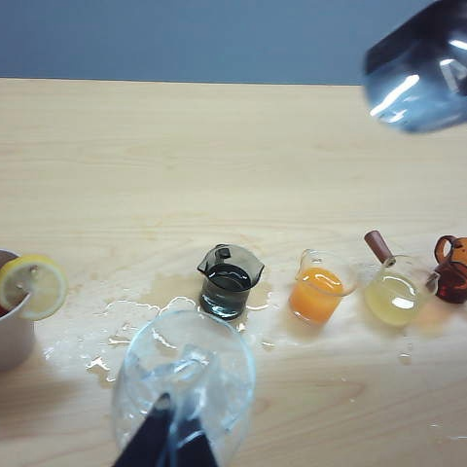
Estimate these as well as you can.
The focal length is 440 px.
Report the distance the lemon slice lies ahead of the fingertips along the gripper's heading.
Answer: ~8.7 inches.
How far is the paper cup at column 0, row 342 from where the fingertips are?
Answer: ~12.1 inches.
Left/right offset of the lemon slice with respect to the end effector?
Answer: 5.4 inches to the left.
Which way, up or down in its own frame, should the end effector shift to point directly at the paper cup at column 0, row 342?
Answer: Down.
